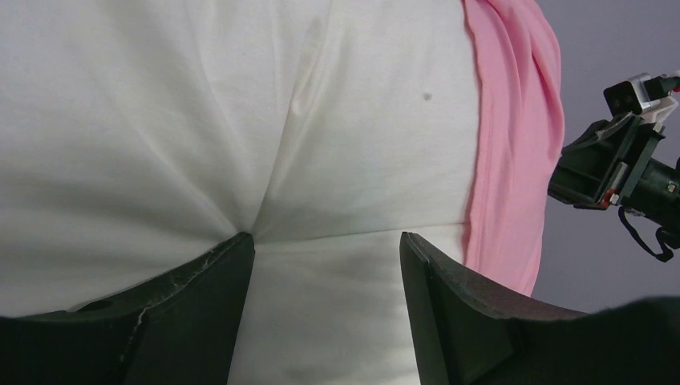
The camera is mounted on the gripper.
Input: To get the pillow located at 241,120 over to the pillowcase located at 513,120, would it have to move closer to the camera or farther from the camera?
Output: farther
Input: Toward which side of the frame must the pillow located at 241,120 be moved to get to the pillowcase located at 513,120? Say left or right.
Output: right
